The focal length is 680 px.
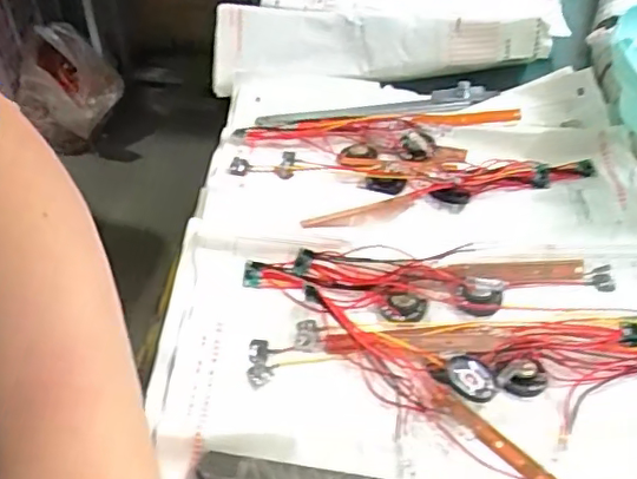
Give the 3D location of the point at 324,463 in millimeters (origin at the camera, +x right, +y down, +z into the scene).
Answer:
(3, 109, 329)

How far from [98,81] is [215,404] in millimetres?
1307

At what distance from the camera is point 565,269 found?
40.0 centimetres

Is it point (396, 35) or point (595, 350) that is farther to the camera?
point (396, 35)

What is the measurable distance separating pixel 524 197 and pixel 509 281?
7.5 cm

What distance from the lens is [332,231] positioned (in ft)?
1.36

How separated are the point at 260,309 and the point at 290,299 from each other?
0.02 metres

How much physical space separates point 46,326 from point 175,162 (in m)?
1.42

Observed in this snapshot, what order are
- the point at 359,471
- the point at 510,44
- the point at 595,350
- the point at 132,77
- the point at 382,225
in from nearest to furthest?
the point at 359,471, the point at 595,350, the point at 382,225, the point at 510,44, the point at 132,77

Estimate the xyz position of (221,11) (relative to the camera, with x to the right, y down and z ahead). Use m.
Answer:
(-0.086, -0.201, 0.594)

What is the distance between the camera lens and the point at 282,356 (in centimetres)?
37.5

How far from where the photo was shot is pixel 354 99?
56.3 cm

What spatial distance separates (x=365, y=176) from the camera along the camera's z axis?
457 millimetres

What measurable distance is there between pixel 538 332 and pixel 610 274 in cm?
6.3

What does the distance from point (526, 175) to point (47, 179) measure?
30.7cm

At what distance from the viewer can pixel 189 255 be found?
40.2 cm

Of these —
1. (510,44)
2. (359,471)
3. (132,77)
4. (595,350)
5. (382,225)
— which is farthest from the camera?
(132,77)

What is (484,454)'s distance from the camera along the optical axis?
1.090 ft

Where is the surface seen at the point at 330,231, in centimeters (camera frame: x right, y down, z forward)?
(0.8, -0.5, 41.6)

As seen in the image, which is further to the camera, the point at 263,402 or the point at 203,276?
the point at 203,276

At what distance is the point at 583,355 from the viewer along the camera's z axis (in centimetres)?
36.4

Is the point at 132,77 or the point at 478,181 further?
the point at 132,77

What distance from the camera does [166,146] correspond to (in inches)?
63.49
